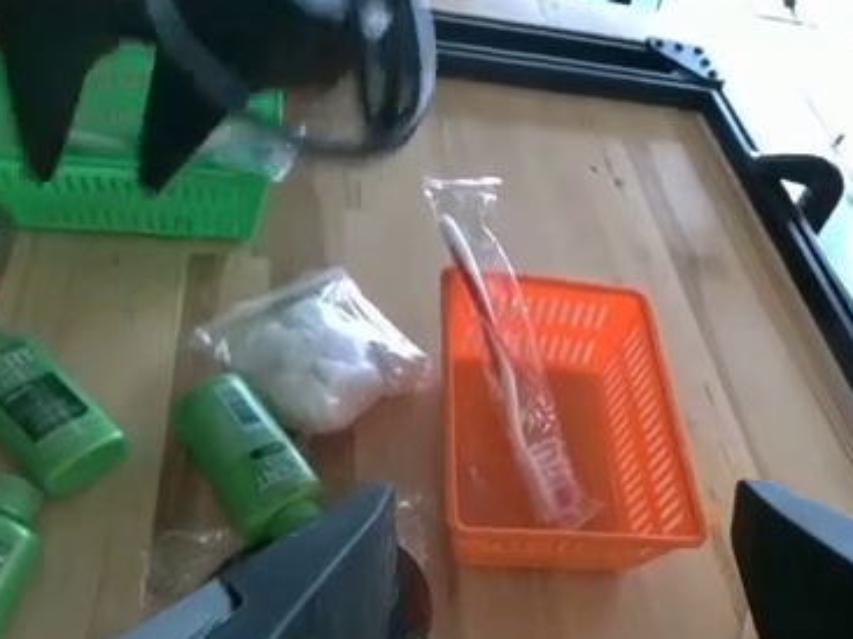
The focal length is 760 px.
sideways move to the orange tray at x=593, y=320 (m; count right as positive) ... 0.037
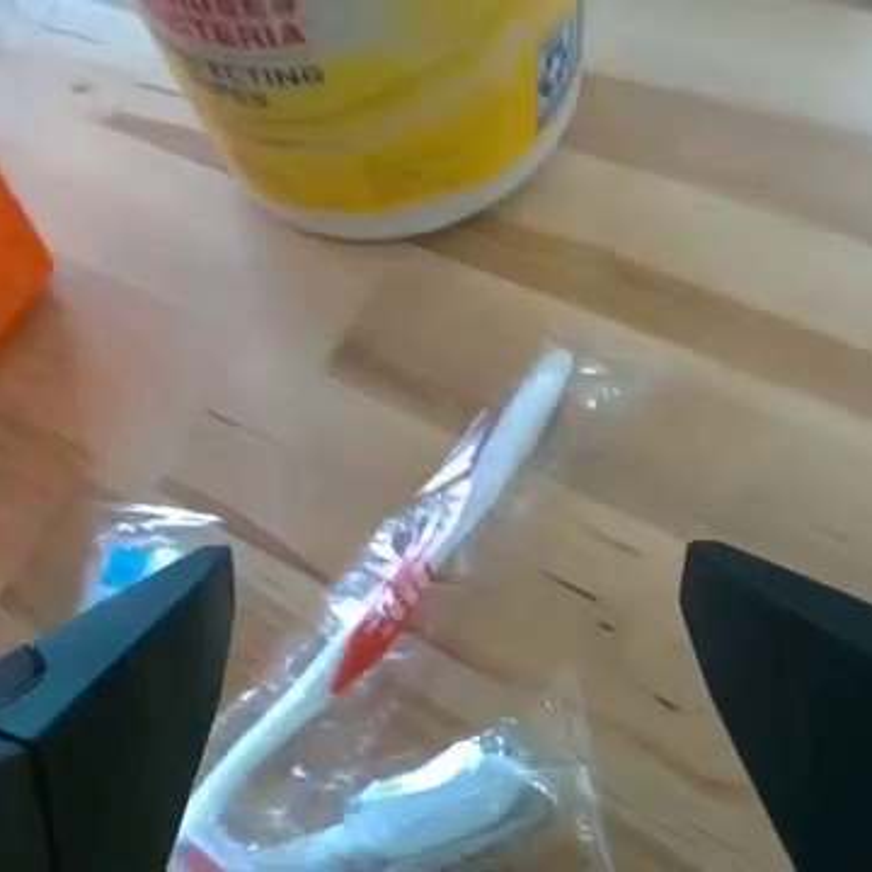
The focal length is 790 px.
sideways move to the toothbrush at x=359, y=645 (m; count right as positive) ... -0.019
